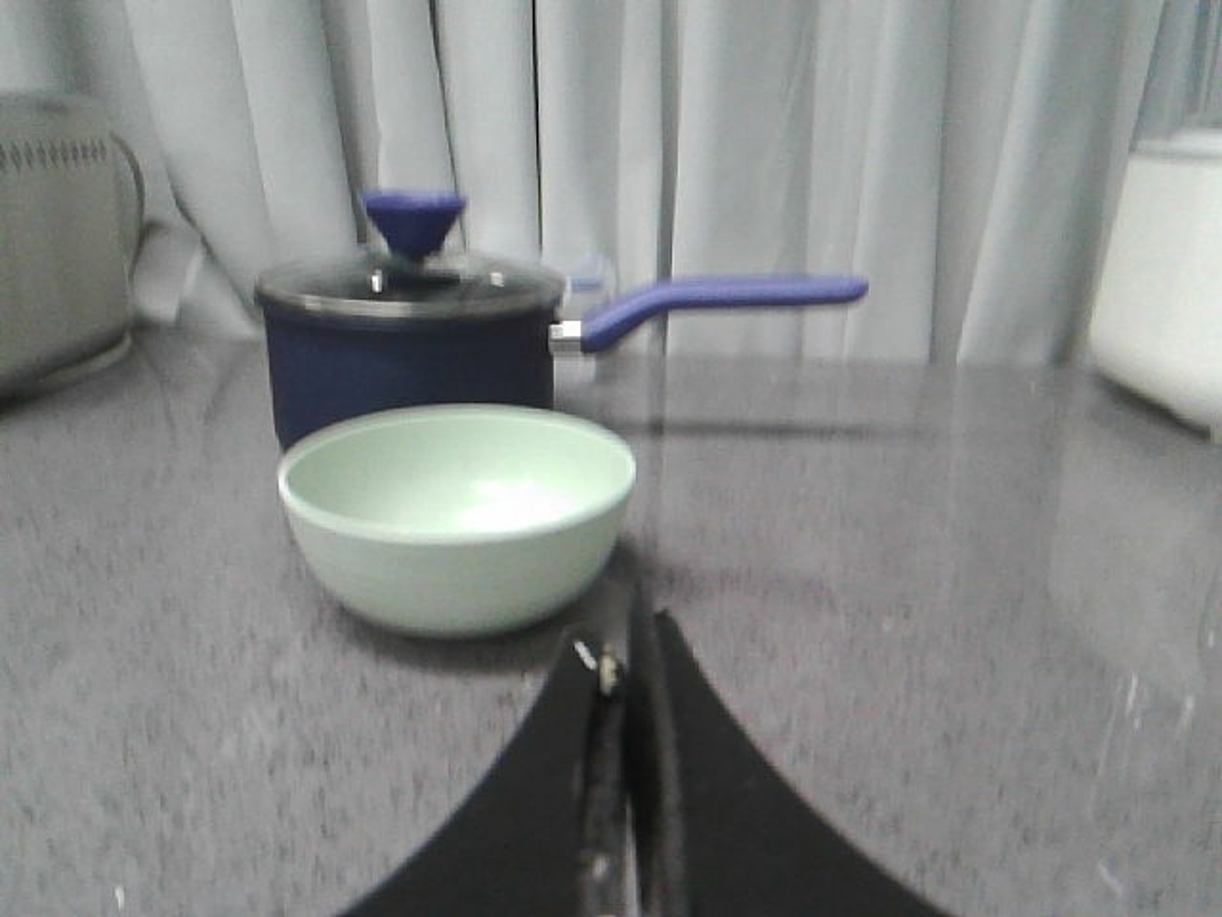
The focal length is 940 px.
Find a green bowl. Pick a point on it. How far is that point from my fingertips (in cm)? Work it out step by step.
Where the fingertips would meet: at (629, 694), depth ≈ 11.7 cm
Green bowl: at (451, 520), depth ≈ 41.4 cm
Forward = object depth − fingertip depth = 41.4 − 11.7 = 29.7 cm
Right of the fingertips ≈ -7.1 cm
Down from the fingertips ≈ 0.5 cm
Distance = √(forward² + right² + down²) = √(29.7² + (-7.1)² + 0.5²) = 30.5 cm
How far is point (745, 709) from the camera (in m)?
0.310
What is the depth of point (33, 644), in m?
0.337
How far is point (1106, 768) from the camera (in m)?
0.286
